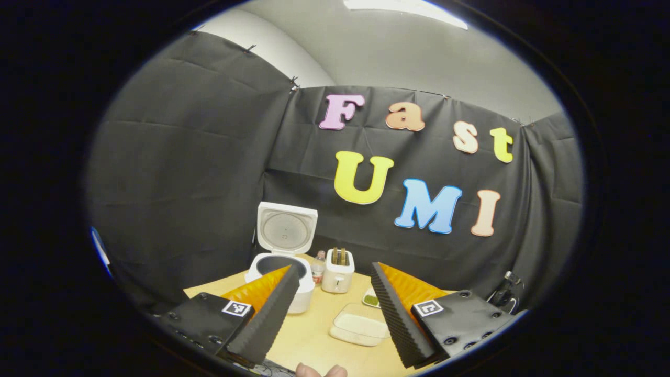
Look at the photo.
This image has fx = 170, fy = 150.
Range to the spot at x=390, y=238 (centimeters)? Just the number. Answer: 97.7
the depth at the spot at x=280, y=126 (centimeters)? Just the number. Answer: 127.9
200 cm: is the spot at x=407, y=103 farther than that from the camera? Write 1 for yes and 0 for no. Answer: 0
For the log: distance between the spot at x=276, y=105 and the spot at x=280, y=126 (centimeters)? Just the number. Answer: 22.8
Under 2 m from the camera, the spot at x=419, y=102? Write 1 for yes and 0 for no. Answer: 1
